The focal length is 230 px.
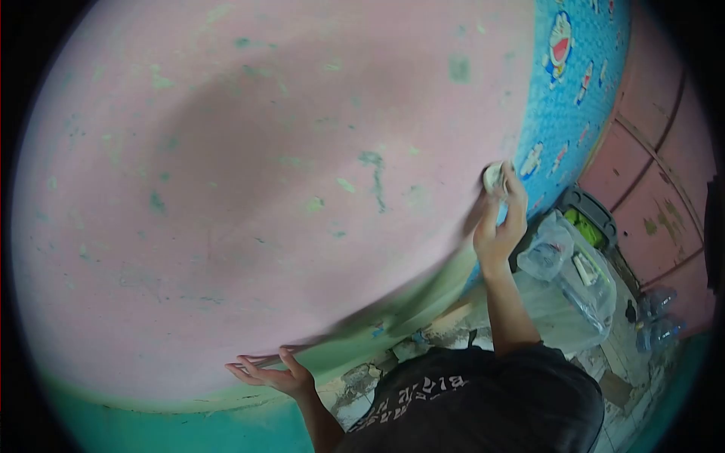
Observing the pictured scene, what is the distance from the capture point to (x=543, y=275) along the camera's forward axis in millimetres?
477

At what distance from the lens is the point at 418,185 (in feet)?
0.74

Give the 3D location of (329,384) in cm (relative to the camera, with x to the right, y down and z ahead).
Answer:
(-26.6, 104.0, 136.2)

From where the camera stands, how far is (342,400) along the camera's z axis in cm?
129.0

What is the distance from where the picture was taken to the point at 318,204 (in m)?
0.18

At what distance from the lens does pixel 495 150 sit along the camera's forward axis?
0.25 meters

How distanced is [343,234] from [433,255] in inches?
9.27

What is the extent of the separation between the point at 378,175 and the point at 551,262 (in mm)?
615

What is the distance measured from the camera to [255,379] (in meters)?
0.33

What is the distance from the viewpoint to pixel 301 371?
36.5cm

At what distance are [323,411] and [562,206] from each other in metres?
1.33

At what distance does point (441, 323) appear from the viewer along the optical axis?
1403mm

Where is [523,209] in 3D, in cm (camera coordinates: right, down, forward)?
(22.2, -3.6, 27.6)

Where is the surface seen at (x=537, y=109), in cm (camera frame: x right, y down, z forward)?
(24.1, -17.8, 22.7)

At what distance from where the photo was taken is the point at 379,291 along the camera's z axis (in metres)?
0.39
